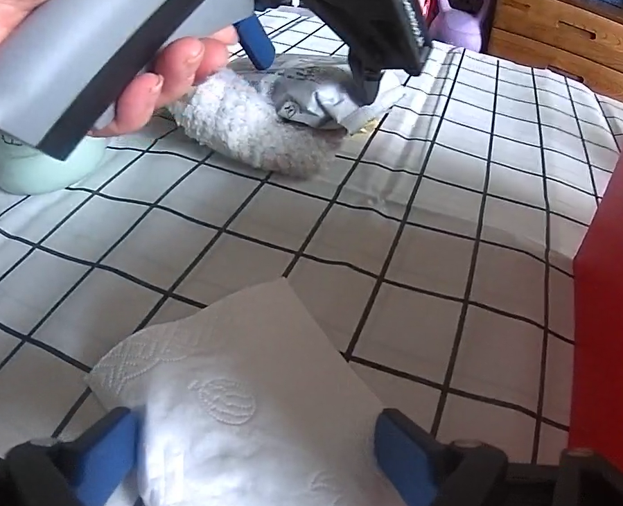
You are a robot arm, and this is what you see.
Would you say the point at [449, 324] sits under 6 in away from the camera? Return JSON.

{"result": false}

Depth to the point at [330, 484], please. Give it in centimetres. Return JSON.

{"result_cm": 14.2}

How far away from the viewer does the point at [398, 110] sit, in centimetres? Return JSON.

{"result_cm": 36.3}

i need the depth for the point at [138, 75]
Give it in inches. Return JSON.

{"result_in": 6.1}

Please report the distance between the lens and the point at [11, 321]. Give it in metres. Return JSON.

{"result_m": 0.184}

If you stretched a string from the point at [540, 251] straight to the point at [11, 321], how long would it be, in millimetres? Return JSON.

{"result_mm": 250}

